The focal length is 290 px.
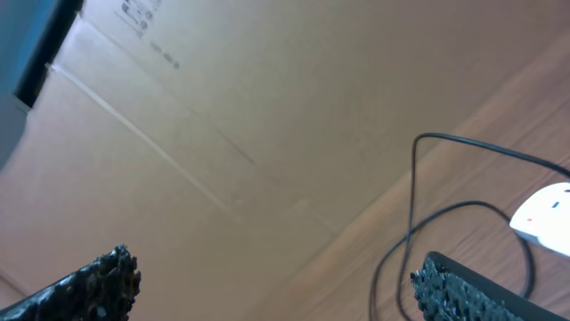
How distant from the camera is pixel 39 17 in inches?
96.12

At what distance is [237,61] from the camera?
0.60 metres

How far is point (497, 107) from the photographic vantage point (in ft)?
1.61

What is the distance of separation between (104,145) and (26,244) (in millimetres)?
453

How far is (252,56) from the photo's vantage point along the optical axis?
59.7 centimetres

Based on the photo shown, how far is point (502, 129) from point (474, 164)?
0.07 meters

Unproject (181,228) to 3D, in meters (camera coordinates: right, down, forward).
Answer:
(-0.258, 0.176, 0.733)

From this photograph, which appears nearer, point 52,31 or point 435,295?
point 435,295

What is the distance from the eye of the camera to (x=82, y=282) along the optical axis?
70mm

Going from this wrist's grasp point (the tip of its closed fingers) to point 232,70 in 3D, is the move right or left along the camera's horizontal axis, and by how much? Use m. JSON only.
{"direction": "left", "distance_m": 0.105}

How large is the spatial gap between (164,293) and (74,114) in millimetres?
522

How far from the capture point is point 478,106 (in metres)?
0.54

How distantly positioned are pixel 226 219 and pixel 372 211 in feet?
1.12

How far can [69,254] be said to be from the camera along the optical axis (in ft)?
2.71

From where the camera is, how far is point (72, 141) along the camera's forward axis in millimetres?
724

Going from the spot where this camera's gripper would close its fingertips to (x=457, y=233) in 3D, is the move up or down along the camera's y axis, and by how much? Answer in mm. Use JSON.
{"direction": "down", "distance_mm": 60}

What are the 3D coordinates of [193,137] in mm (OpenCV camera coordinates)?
(-205, -50, 667)

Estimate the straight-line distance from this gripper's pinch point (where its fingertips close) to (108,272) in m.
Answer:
0.05

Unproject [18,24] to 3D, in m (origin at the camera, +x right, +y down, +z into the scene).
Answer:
(-2.186, -1.113, 2.375)

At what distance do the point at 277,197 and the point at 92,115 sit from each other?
490 mm

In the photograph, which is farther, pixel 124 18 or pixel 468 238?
pixel 124 18

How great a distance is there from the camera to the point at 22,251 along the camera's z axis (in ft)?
2.83

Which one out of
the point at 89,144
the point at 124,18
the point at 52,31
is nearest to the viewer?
the point at 124,18

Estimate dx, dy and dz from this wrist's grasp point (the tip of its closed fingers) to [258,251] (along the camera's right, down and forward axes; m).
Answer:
(-0.059, 0.190, 0.614)

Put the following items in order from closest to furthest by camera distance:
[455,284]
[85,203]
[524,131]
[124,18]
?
1. [455,284]
2. [524,131]
3. [124,18]
4. [85,203]

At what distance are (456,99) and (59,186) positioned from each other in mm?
980

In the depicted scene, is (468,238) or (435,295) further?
(468,238)
